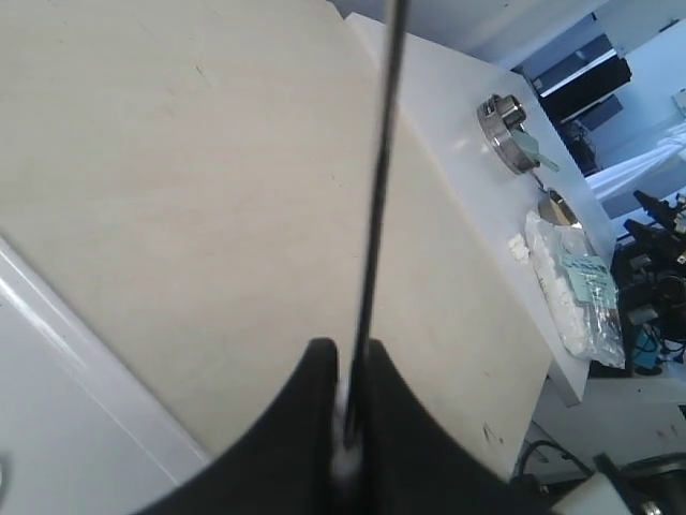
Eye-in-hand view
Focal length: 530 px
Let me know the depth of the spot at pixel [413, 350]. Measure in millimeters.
554
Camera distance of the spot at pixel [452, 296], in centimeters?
69.2
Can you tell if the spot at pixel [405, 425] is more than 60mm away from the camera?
yes
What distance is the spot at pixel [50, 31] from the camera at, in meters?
0.399
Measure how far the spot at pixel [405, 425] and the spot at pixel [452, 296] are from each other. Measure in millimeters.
628
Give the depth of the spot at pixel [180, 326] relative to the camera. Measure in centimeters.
35.2
